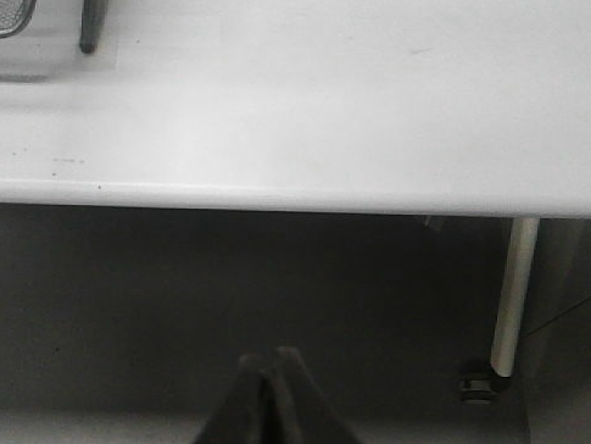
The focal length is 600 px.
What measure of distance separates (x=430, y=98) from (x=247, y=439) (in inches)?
15.38

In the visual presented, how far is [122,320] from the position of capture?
1.134 meters

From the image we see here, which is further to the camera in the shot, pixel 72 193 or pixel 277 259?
pixel 277 259

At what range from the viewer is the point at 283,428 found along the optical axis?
8.4 centimetres

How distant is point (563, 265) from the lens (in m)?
0.852

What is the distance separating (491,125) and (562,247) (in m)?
0.494

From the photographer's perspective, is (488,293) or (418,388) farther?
(488,293)

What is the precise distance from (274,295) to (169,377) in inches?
9.87

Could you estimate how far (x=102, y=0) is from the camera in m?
0.459

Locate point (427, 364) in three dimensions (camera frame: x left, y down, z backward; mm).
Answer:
(-245, 266, -1135)

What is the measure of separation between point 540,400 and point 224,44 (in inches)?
29.94

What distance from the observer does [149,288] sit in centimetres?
116.3

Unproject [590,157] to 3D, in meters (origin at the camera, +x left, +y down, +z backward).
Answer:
(-0.200, -0.043, -0.425)

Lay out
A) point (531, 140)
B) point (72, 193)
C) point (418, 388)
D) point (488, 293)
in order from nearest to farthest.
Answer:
point (72, 193) → point (531, 140) → point (418, 388) → point (488, 293)

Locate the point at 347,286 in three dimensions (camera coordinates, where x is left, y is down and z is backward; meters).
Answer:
(-0.103, 0.126, -1.188)

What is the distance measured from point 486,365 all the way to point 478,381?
56 millimetres

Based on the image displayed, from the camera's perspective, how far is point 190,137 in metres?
0.413

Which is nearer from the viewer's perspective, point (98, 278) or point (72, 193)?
point (72, 193)

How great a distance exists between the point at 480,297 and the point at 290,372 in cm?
115.8

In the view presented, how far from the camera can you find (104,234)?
1.200 m

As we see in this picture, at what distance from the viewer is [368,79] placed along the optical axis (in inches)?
17.41

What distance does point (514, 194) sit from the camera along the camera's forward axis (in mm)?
410

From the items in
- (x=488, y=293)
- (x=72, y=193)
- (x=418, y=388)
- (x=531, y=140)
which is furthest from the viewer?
(x=488, y=293)
